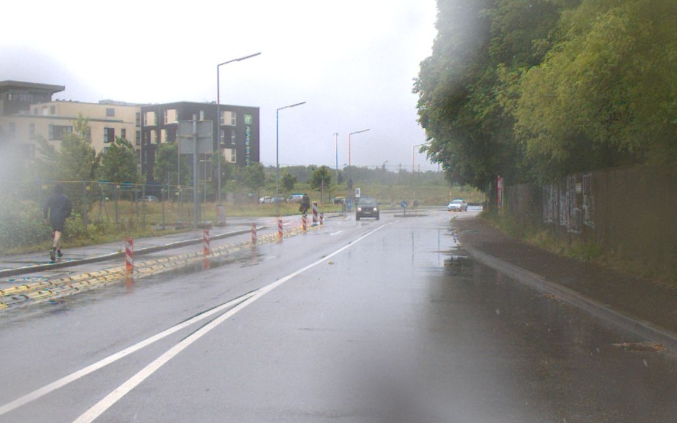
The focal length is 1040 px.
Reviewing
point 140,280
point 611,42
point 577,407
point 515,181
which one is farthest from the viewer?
point 515,181

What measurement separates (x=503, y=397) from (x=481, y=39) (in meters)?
18.7

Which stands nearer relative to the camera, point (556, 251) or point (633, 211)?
point (633, 211)

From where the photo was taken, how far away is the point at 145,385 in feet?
27.2

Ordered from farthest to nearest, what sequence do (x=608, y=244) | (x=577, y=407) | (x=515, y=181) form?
(x=515, y=181) > (x=608, y=244) > (x=577, y=407)

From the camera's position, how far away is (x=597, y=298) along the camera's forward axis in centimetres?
1498

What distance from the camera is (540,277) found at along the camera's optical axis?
19486 mm

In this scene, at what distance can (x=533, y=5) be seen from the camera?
76.5 ft

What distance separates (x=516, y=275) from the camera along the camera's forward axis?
21495 mm

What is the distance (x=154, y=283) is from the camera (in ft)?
71.8

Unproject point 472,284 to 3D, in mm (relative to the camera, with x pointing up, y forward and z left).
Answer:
(-4638, 68459, -8881)

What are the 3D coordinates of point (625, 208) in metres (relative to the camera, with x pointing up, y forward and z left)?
(0.07, 22.79, -6.39)

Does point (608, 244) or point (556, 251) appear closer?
point (608, 244)

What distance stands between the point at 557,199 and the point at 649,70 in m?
15.7

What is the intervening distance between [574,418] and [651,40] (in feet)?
32.6

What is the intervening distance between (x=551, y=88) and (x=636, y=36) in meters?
1.66

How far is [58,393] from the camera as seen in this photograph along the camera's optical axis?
7.93 metres

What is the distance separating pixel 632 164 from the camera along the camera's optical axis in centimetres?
2226

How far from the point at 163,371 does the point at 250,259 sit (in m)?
27.0

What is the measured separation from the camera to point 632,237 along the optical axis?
22229 mm

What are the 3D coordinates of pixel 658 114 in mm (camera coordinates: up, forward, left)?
(1422, 15665, -4904)

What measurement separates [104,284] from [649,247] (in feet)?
35.8

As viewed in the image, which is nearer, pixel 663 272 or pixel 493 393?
pixel 493 393
